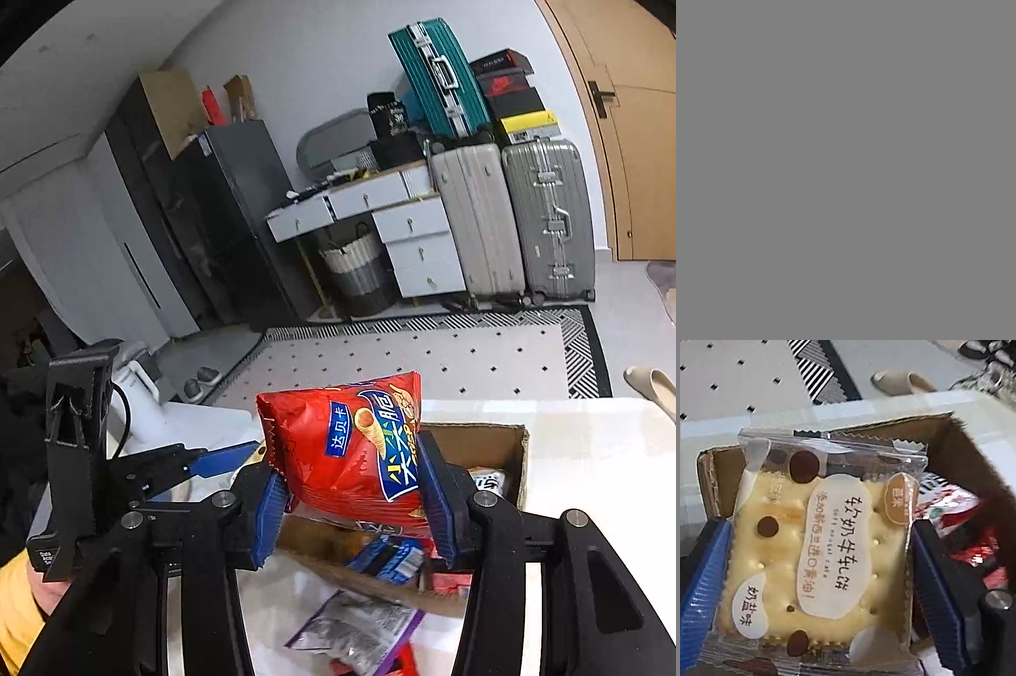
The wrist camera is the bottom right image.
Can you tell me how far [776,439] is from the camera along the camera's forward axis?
0.427 feet

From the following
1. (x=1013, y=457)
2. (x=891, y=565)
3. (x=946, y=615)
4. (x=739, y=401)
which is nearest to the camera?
(x=946, y=615)

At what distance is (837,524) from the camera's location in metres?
0.117

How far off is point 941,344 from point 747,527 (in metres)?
1.874

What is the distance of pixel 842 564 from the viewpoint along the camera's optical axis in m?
0.112

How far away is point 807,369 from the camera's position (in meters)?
1.402

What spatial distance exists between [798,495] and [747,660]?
2.16 inches

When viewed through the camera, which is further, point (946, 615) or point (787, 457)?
point (787, 457)

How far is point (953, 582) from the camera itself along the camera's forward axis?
0.089m

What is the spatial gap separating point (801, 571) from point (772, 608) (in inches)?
0.56

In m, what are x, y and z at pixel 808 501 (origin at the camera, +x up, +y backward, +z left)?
(0.002, -0.120, 0.013)

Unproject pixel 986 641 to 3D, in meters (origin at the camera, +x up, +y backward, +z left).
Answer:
(-0.030, -0.073, -0.029)

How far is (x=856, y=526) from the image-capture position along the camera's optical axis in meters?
0.117

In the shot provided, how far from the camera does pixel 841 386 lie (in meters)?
1.380

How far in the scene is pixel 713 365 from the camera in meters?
1.320

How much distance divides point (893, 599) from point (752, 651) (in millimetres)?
44

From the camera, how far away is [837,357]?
1.488m

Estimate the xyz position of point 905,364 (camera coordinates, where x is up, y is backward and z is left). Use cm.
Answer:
(62.0, -155.5, -26.1)

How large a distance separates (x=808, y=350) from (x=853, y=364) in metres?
0.206

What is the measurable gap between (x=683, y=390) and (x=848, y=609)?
4.372 feet

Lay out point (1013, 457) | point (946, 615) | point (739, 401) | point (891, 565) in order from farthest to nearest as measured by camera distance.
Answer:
point (739, 401) → point (1013, 457) → point (891, 565) → point (946, 615)

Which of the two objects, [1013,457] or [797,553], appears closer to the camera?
[797,553]

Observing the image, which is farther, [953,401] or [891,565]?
[953,401]
